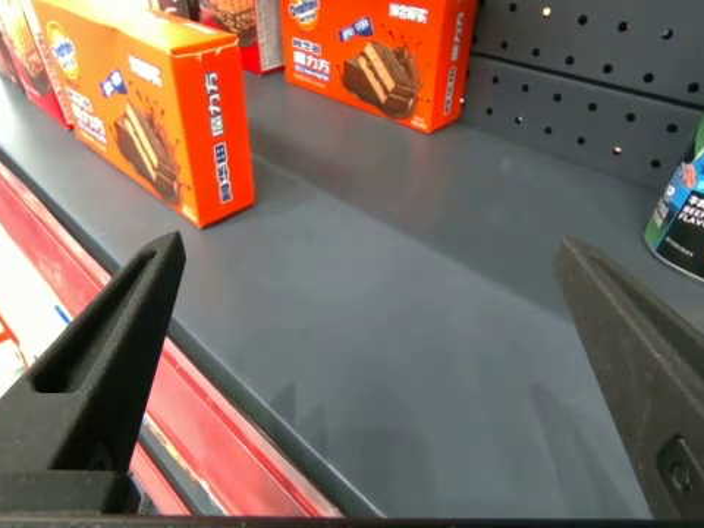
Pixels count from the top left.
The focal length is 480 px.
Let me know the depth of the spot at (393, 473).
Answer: 0.167m
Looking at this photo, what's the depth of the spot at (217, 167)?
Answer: 0.248m
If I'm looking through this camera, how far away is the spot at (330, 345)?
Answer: 0.206m
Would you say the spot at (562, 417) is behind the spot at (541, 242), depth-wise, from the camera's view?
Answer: no
